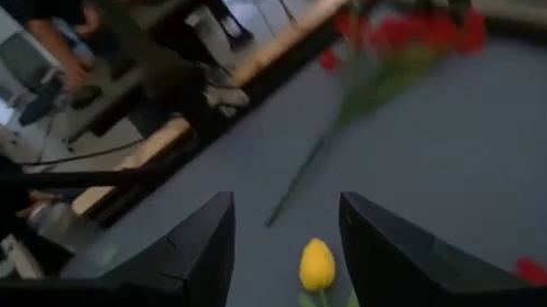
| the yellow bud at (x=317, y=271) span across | 0.031 metres. |
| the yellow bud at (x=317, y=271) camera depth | 0.331 metres. |
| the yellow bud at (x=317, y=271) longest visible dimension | 0.048 metres. |
